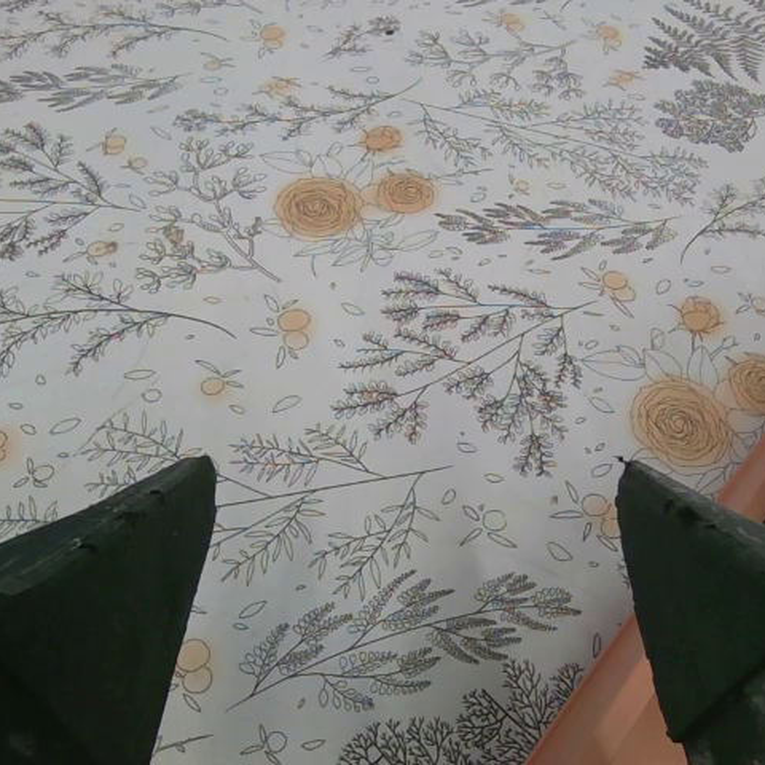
Operator: am i left of the pink tray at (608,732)
Yes or no?
Robot: yes
Operator: Where along the depth axis is the pink tray, counting from the camera? Tell me briefly.
Robot: Close to 0.173 meters.
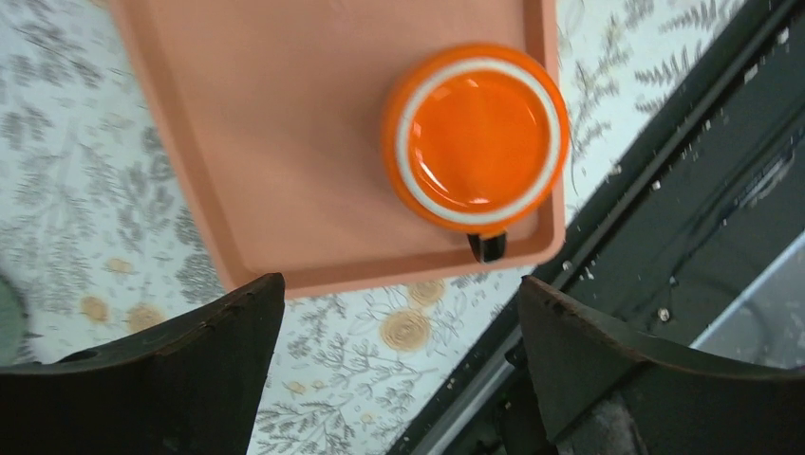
Operator: am i left of the mug
Yes or no?
Robot: yes
Operator: Where along the depth axis is the tray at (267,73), counting from the camera? Tell me briefly.
Robot: Close to 0.242 meters.
